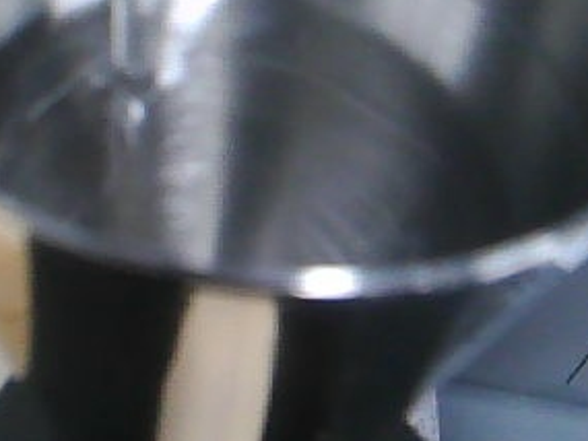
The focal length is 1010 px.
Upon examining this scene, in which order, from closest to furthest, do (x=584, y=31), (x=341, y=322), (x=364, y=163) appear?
(x=341, y=322), (x=584, y=31), (x=364, y=163)

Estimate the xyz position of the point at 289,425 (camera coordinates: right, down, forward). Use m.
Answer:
(0.000, 0.013, 0.070)

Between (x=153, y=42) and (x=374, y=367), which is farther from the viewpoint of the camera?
(x=153, y=42)

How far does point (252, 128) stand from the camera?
11.8 centimetres

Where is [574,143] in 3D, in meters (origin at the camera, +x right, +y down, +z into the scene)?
(0.026, -0.007, 0.097)

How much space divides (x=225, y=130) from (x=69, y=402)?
0.169ft

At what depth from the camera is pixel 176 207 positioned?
0.12 metres

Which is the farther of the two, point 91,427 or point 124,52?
point 124,52

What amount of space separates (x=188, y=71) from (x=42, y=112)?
18mm

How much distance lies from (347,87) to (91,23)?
0.097 ft

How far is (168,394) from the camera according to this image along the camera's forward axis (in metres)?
0.07

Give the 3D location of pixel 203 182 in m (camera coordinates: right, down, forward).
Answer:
(-0.011, -0.004, 0.119)

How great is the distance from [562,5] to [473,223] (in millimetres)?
26

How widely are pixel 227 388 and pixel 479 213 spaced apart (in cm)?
5.1

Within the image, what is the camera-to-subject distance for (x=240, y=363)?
0.06 meters

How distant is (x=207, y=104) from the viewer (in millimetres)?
117

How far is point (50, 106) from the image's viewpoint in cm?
10.6

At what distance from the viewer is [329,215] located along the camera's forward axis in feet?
0.39

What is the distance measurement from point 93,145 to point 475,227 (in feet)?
0.14

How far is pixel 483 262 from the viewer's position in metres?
0.06

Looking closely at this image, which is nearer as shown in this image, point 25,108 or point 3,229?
point 3,229

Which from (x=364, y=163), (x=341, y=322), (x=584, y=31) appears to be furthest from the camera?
(x=364, y=163)

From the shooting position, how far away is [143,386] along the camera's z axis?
67 millimetres
